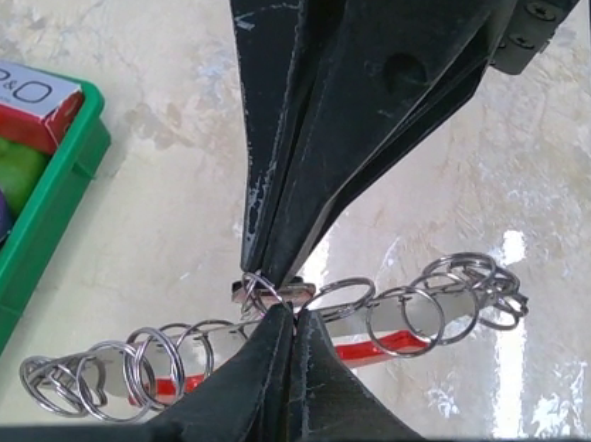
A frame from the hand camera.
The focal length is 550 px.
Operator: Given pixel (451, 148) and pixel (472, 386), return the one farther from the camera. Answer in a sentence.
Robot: Pixel (451, 148) is further.
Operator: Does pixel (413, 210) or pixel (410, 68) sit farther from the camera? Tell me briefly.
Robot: Pixel (413, 210), by depth.
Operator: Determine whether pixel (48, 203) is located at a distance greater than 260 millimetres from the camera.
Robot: yes
